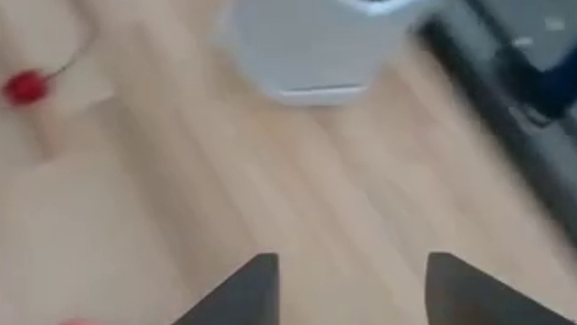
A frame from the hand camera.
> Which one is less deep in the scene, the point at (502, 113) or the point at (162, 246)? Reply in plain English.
the point at (162, 246)
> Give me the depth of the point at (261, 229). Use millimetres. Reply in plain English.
About 386 millimetres.
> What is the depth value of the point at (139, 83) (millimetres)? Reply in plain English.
Somewhere near 409 millimetres.
